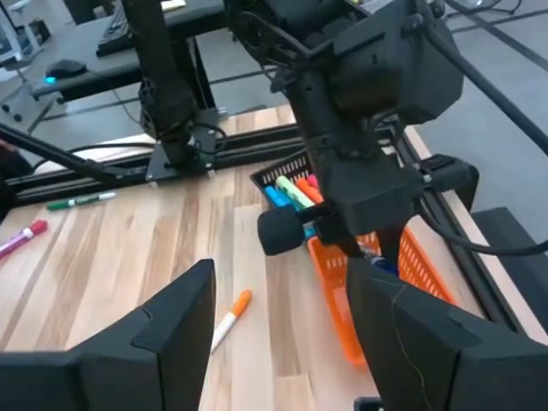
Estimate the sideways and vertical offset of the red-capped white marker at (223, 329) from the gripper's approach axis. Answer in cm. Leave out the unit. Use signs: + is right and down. -3.7, +22.8
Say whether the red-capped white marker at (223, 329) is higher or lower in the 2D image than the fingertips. lower
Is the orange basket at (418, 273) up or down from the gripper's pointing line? down
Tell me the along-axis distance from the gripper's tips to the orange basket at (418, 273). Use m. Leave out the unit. 0.249
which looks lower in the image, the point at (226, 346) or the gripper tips the point at (226, 346)
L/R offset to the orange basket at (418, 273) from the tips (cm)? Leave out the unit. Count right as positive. +17.5
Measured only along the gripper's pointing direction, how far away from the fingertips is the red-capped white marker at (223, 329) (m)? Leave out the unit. 0.255
